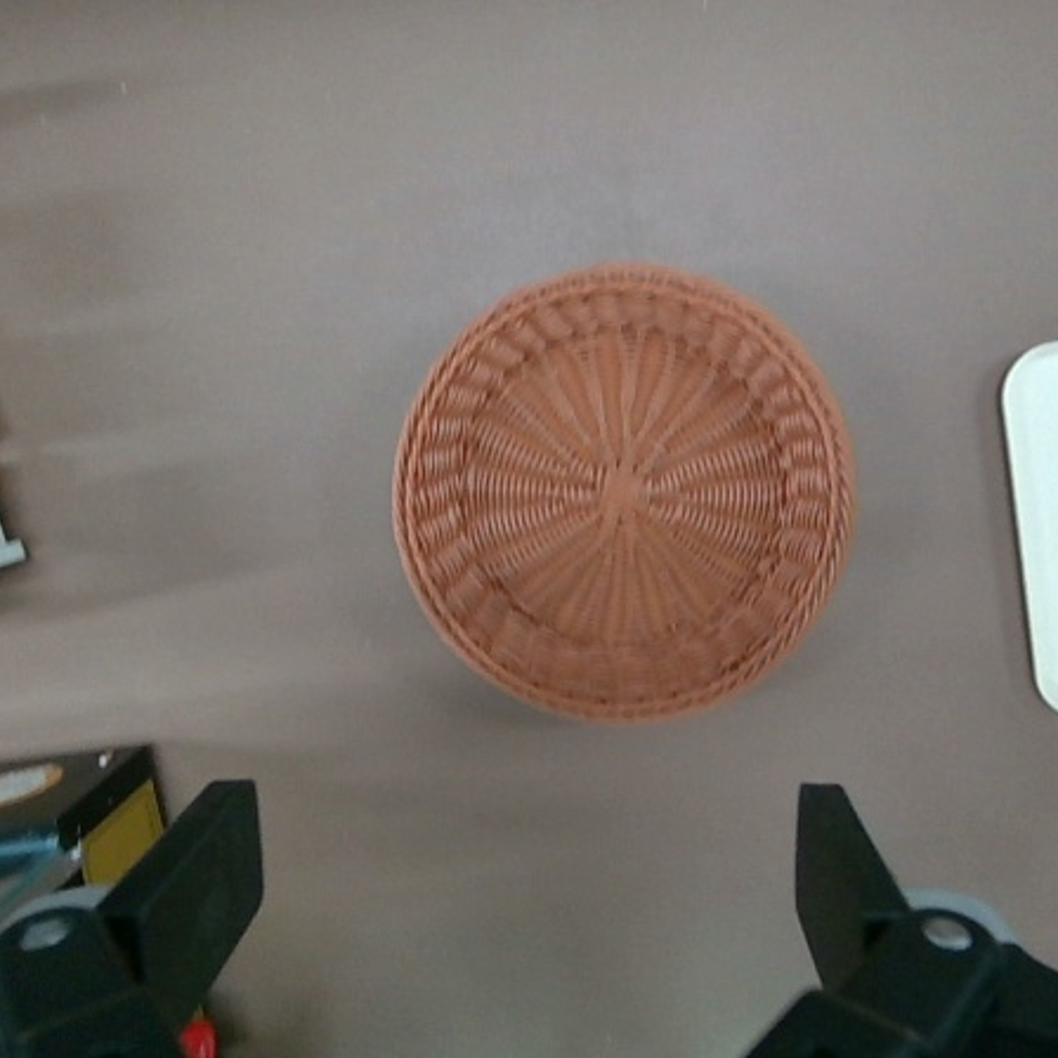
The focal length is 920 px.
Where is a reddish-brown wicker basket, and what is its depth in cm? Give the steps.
Position in the image: (627, 473)
Edge pixels: (395, 492), (853, 492)
Size in the image = 853 - 395 = 458 px
Actual size ≈ 29.1 cm
Depth = focal length * actual size / size in the image = 920 * 29.1 / 458 = 58.5 cm
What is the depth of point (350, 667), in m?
0.653
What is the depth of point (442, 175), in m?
0.609
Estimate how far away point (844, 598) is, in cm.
64.9
